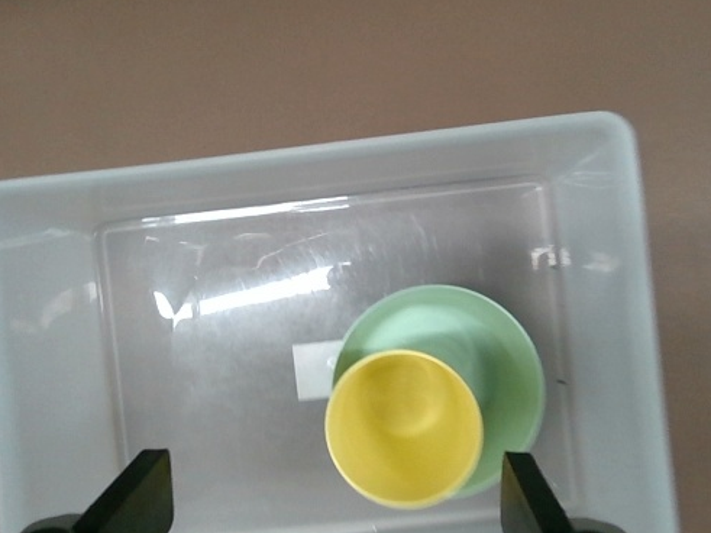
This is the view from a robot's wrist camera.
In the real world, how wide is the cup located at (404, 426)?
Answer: 7.8 centimetres
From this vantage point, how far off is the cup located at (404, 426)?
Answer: 32.9 centimetres
